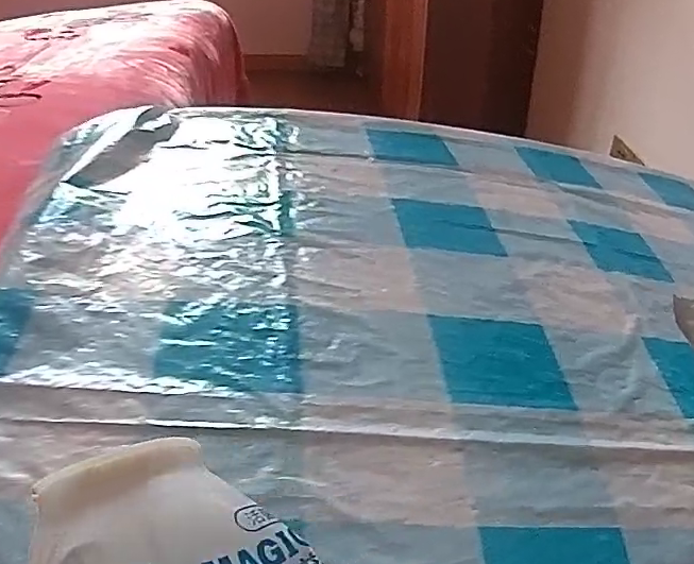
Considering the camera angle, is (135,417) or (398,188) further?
(398,188)

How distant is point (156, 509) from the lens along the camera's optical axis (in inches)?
4.13

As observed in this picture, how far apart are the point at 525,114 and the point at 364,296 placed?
5.287 feet

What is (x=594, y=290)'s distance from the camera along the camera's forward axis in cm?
33.2

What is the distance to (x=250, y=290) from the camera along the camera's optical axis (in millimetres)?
287

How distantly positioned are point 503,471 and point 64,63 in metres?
1.039

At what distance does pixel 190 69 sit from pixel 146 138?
0.719 m

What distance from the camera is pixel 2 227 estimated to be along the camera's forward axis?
52.0cm

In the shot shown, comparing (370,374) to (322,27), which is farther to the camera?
(322,27)

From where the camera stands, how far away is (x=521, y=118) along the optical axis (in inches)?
68.99

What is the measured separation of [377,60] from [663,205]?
189.2 centimetres

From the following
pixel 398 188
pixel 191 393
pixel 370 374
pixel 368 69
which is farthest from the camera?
pixel 368 69

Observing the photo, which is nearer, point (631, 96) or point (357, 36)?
point (631, 96)

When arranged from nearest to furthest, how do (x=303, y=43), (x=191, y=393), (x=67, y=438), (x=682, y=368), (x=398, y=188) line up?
(x=67, y=438)
(x=191, y=393)
(x=682, y=368)
(x=398, y=188)
(x=303, y=43)

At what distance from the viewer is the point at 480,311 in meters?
0.298

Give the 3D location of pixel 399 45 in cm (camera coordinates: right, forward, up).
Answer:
(18.5, 189.1, 71.9)

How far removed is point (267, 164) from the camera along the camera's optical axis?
15.85 inches

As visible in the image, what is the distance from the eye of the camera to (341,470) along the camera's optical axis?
0.686ft

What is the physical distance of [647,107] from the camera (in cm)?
115.0

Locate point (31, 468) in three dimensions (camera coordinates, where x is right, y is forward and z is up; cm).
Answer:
(-10.3, 18.9, -5.9)

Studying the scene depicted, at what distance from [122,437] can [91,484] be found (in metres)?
0.105

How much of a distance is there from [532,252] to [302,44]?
249.7 cm

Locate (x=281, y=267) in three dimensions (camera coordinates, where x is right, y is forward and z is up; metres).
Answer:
(-0.031, 0.307, 0.007)
